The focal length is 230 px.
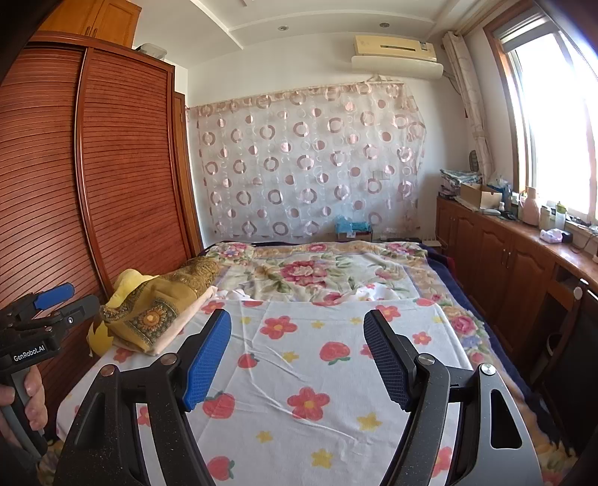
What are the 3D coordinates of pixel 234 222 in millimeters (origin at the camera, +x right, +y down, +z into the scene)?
(-660, -319, 2255)

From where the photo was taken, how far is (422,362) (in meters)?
0.070

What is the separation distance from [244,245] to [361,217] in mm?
1112

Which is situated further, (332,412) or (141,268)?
(141,268)

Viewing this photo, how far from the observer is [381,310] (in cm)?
42.5

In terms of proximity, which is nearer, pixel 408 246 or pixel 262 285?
pixel 262 285

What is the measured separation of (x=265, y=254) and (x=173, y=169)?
0.807 meters

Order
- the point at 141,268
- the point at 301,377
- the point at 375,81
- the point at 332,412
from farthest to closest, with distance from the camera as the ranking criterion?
the point at 375,81 → the point at 141,268 → the point at 301,377 → the point at 332,412

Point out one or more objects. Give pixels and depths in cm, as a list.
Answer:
- bed (336, 374): 29.9 cm

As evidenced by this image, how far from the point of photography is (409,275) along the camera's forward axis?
1.039m

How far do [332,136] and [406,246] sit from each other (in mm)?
1160

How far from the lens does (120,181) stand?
31.41 inches

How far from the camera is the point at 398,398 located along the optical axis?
6.8cm

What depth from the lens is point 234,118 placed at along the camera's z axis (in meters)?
1.868

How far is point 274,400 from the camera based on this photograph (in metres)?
0.262

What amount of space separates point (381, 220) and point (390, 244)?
681 millimetres

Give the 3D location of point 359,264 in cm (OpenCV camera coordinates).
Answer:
(32.2, 5.9, 120.6)

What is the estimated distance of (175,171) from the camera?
3.963 ft
